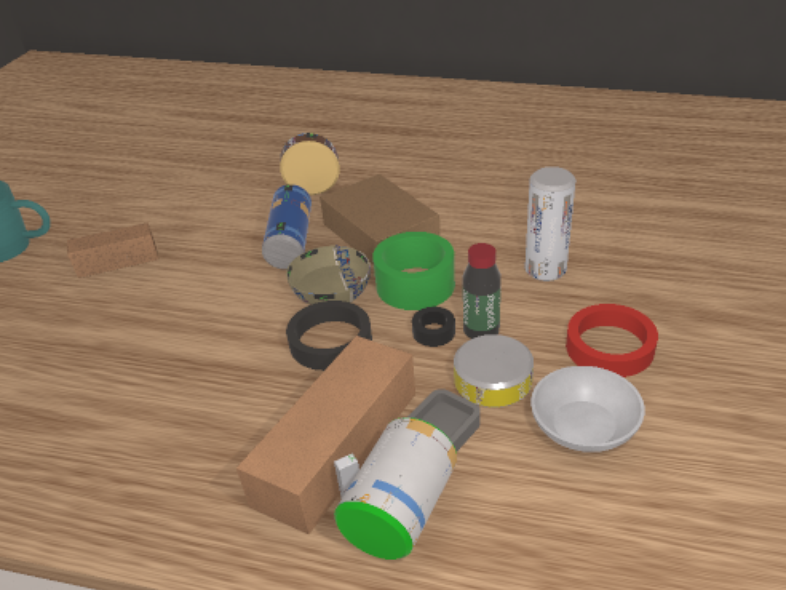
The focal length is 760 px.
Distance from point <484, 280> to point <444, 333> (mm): 81
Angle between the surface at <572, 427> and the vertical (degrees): 90
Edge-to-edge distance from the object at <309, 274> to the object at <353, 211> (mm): 17
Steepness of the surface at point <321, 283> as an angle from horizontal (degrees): 0
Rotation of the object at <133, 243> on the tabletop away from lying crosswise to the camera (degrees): 19
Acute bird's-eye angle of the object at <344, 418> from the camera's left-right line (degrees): 60
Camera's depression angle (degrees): 37
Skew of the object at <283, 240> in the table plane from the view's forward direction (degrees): 3
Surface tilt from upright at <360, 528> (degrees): 0
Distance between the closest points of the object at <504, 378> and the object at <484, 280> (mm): 26
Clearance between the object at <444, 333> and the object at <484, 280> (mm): 10
